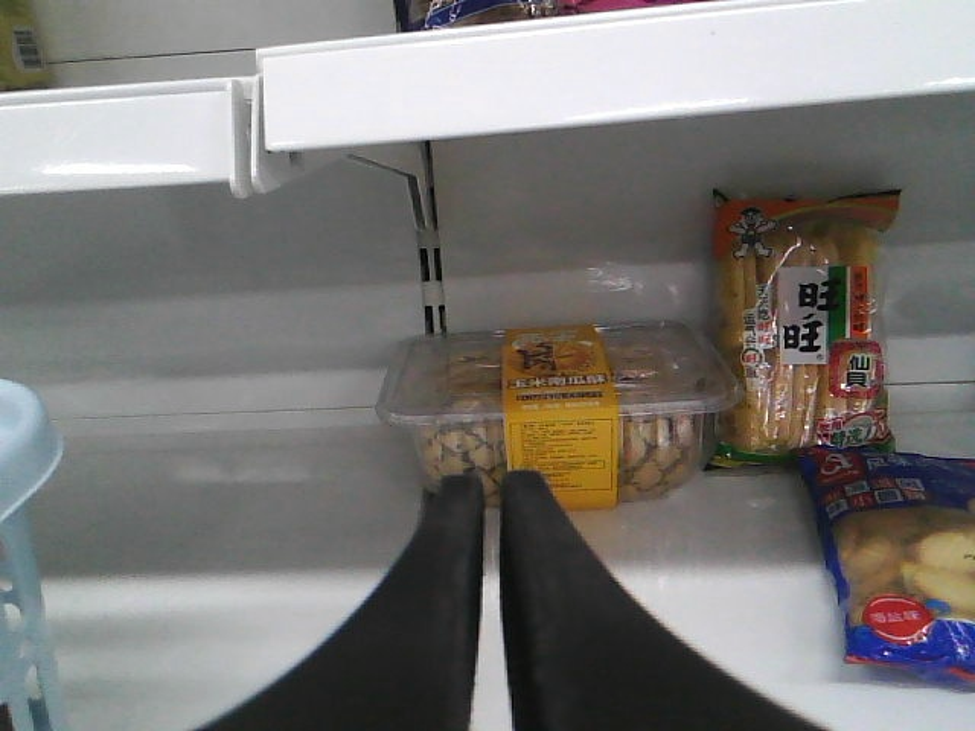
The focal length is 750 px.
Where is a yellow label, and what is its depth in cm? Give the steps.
Position in the image: (556, 402)
Edges: (505, 422), (619, 415)
Size in the image = √((619 − 505)² + (422 − 415)²) = 114 px
True size ≈ 7.2 cm
Distance = focal length × true size / size in the image = 750 × 7.2 / 114 = 47.4 cm
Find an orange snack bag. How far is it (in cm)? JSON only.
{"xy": [800, 320], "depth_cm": 54.2}
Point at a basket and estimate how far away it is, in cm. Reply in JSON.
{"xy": [17, 459], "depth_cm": 23.1}
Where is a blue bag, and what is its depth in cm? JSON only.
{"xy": [907, 556], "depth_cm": 40.3}
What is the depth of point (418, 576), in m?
0.084
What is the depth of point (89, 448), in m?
0.662
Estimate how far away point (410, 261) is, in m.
0.610
